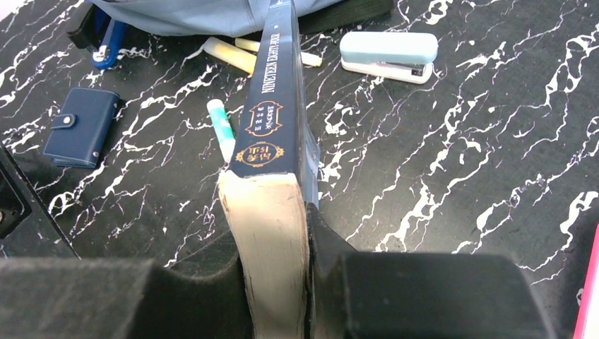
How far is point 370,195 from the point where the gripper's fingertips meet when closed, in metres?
0.20

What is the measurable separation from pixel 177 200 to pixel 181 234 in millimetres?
41

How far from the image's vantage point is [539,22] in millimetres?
356

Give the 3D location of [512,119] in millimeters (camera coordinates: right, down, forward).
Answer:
(228, -57, 326)

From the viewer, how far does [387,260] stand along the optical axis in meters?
0.03

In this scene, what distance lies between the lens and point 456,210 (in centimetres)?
30.7

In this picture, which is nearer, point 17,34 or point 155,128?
point 155,128

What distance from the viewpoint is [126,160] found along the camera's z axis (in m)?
0.39

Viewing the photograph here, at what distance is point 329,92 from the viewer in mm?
372

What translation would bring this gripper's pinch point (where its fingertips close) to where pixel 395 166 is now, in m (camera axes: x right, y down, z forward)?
(0.111, -0.024, 0.182)

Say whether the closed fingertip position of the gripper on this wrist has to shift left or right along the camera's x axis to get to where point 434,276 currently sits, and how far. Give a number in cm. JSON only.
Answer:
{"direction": "right", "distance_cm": 2.2}

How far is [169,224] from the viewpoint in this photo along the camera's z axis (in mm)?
354

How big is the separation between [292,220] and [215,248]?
2.9cm

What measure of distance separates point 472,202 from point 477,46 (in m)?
0.19

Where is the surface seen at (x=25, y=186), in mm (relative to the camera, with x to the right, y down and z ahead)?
(-370, 19, 409)

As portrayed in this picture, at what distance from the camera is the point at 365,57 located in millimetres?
345

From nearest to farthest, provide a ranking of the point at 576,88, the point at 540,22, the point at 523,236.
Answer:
the point at 523,236 < the point at 576,88 < the point at 540,22

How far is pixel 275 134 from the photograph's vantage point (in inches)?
3.12

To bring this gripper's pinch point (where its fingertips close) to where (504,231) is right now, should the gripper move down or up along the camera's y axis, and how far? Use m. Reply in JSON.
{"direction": "down", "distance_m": 0.039}

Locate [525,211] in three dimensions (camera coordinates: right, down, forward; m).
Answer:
(0.220, 0.038, 0.296)

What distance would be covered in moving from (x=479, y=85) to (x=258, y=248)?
0.36m

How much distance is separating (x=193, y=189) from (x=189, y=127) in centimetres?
8.4

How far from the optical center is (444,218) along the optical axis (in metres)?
0.31

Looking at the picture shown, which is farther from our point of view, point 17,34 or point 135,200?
point 17,34

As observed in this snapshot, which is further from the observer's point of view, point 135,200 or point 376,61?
point 135,200

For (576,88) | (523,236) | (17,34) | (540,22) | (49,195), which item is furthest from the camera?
(17,34)

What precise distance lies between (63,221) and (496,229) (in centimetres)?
49.4
